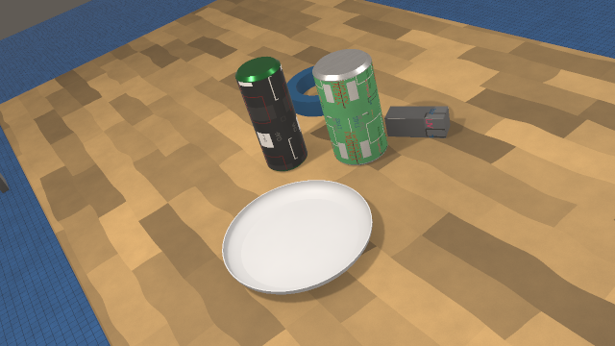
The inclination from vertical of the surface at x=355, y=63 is 89°.
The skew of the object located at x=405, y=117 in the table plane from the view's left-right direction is 23°.
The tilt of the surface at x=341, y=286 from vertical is 90°.
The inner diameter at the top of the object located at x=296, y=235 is 6.1in.
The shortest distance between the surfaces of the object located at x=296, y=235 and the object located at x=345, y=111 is 1.8in.
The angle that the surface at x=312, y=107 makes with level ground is 89°.
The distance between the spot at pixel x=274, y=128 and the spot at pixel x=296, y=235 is 5.2in.
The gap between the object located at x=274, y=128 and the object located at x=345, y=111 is 1.3in.
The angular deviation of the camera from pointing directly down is 54°.
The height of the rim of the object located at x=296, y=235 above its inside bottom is 0.6in.
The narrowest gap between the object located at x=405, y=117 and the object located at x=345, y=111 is 0.2in.
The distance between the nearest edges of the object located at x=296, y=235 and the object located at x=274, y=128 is 1.8in.
